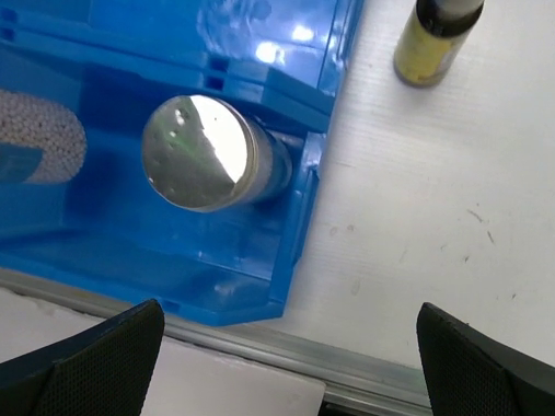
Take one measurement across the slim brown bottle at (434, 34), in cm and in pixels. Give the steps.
Actual size ≈ 3.6 cm
Opposite edges: (407, 23), (461, 46)
Size in pixels = √((461 − 407)² + (46 − 23)²) = 59 px
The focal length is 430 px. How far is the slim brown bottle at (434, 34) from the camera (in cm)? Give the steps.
Depth = focal length × actual size ÷ size in pixels = 430 × 3.6 ÷ 59 = 26.2 cm
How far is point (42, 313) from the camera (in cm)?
40.7
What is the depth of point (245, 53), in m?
0.350
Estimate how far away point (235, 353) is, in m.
0.396
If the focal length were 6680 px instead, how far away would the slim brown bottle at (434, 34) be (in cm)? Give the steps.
Depth = focal length × actual size ÷ size in pixels = 6680 × 3.6 ÷ 59 = 407.6 cm
